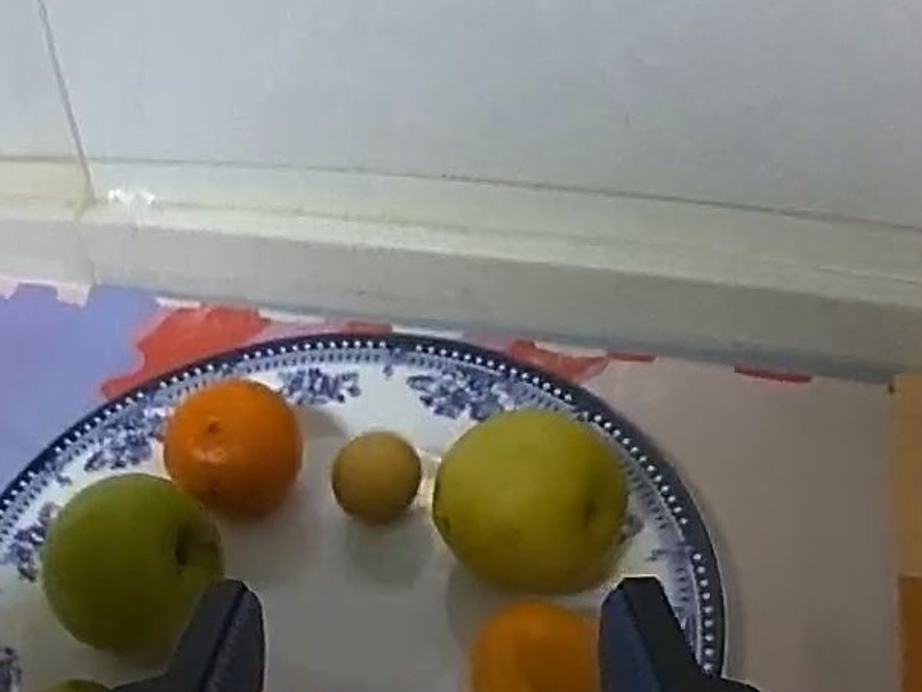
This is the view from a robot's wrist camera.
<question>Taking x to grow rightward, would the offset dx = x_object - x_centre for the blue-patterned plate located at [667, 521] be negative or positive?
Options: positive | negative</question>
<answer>positive</answer>
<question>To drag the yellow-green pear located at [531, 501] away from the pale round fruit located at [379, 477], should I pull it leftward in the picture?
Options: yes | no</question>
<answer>no</answer>
